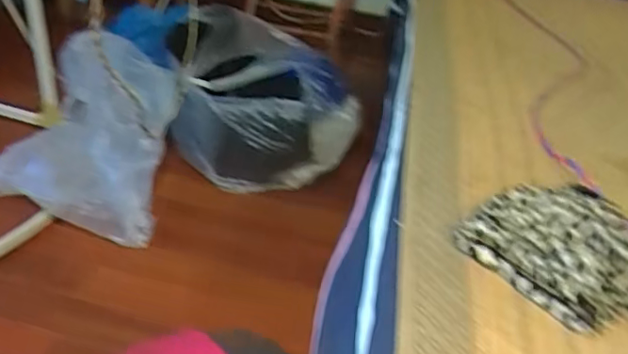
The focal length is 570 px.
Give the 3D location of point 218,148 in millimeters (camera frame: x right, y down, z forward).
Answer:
(-186, -56, 1117)

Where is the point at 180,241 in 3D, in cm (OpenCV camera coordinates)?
(-24.9, 12.0, 106.1)

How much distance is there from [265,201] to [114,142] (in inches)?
12.18

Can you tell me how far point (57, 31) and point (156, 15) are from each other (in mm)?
609

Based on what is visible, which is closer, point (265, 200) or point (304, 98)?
point (304, 98)

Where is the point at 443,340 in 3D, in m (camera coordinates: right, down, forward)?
(0.094, 0.119, 0.421)

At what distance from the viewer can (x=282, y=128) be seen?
3.438ft

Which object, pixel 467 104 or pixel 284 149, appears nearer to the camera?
pixel 467 104

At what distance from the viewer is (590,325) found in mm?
455

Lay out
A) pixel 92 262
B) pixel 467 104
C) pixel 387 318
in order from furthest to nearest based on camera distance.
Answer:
pixel 92 262
pixel 467 104
pixel 387 318

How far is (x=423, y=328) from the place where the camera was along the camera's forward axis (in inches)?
16.80

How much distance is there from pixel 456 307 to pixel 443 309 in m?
0.01

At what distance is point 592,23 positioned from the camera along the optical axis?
41.62 inches

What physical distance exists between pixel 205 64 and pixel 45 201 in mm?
437

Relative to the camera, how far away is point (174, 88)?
1.09 meters

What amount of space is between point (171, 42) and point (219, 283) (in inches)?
18.56

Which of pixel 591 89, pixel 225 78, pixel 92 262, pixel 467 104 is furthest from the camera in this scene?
pixel 225 78

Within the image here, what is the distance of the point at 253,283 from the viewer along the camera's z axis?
1.04 metres

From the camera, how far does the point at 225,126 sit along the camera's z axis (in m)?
1.08

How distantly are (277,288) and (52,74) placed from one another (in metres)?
0.66

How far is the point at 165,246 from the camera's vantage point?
1051 millimetres

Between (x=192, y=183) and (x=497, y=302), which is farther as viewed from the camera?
(x=192, y=183)

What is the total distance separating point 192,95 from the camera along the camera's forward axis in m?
1.07
